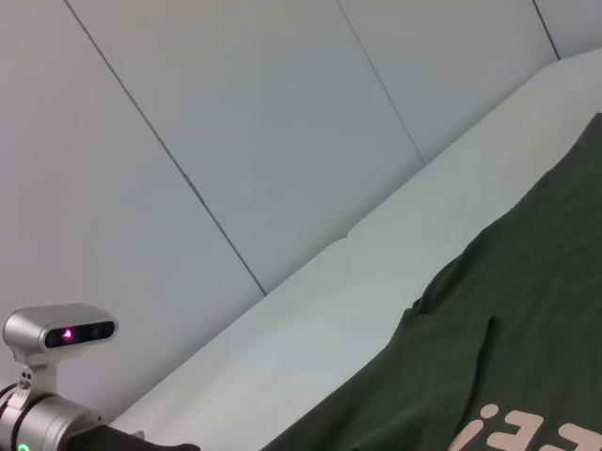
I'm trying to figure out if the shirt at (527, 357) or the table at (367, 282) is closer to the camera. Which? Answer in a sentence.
Comparing the shirt at (527, 357) with the table at (367, 282), the nearer to the camera is the shirt.
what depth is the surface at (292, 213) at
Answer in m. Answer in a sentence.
From the viewpoint of this photo, the surface at (292, 213) is 0.947 m away.
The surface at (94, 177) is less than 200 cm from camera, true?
yes
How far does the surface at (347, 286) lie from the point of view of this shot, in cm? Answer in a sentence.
The range from the camera to the surface at (347, 286) is 76.7 cm.
